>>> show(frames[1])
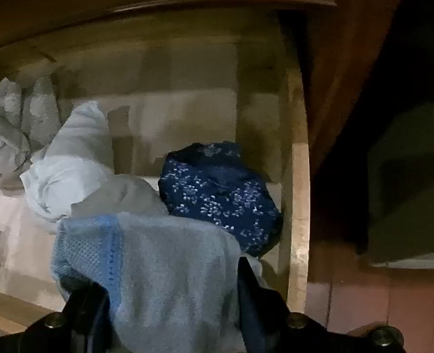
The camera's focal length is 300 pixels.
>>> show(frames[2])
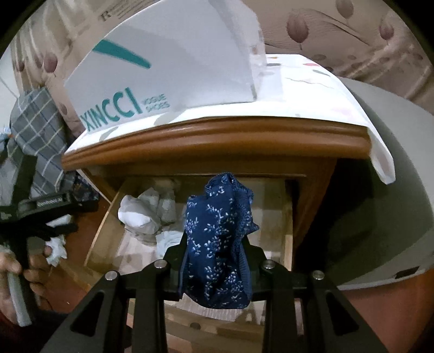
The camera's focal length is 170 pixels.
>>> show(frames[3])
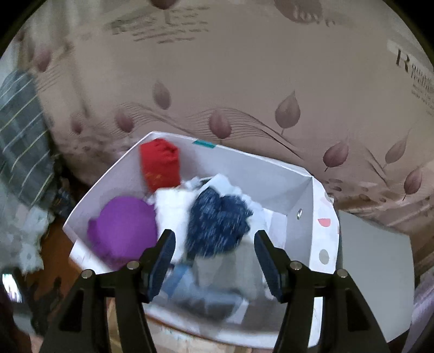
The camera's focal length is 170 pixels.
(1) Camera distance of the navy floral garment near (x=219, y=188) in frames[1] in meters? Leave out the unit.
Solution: 0.203
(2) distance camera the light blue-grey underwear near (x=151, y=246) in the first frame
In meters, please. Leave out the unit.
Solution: 0.100
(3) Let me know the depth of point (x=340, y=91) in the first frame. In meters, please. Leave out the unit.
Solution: 0.177
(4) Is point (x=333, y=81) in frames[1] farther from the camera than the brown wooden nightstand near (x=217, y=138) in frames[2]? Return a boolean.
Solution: True
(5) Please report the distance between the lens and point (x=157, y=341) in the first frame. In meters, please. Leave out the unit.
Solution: 0.091
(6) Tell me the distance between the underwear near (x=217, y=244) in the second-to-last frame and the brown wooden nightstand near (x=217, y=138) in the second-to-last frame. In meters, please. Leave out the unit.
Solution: 0.075
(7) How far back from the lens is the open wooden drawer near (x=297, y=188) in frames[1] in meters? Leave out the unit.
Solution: 0.162
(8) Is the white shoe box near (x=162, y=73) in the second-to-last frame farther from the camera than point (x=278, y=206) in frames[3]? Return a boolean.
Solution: False
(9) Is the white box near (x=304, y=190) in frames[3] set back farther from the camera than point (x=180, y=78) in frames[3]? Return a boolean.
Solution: False
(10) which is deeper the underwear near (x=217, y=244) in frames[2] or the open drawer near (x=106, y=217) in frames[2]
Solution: open drawer
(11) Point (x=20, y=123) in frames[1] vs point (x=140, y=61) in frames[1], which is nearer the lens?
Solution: point (x=20, y=123) in frames[1]
